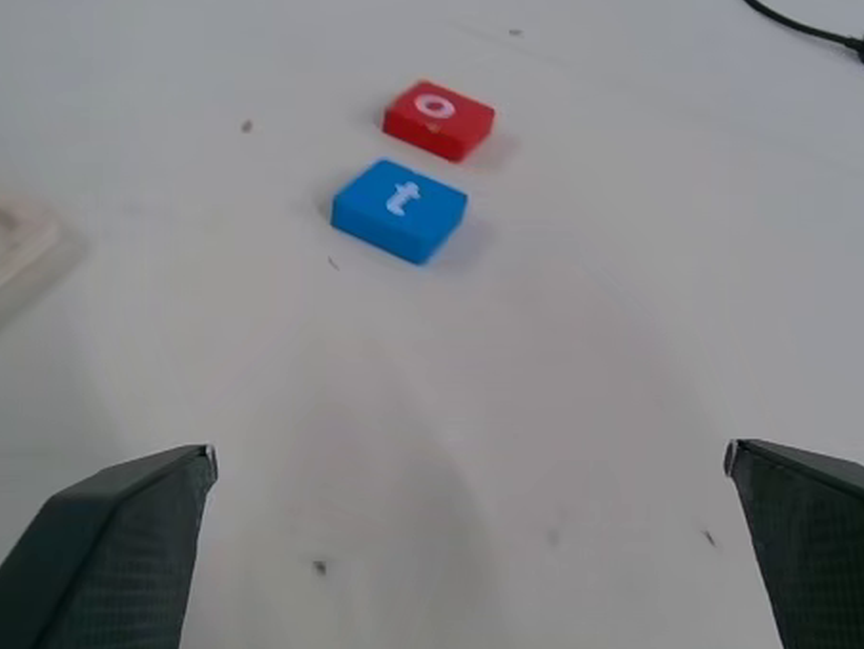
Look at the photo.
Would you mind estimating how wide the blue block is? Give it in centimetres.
The blue block: about 3.7 cm.
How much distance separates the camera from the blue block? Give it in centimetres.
Approximately 23.8 cm.
